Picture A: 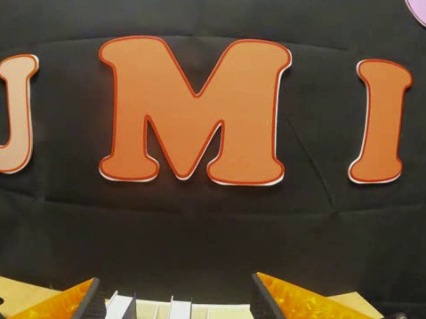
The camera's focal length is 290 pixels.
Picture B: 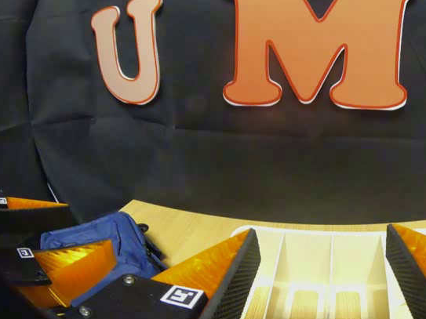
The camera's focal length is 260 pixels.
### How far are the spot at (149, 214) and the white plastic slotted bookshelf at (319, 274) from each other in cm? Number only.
55.7

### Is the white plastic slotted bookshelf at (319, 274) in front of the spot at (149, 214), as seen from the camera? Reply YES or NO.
YES

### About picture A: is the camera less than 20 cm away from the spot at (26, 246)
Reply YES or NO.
NO

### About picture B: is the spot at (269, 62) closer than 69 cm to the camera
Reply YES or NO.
YES

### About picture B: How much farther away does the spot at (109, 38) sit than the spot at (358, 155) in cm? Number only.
10.3

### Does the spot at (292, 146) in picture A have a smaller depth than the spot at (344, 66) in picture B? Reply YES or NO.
NO

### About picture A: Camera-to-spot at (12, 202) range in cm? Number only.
54.2

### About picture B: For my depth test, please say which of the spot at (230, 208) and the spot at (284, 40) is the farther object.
spot at (230, 208)

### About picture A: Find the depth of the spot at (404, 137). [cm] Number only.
54.6

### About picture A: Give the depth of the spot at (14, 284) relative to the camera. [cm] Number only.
58.3

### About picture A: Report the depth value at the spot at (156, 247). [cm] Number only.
58.6

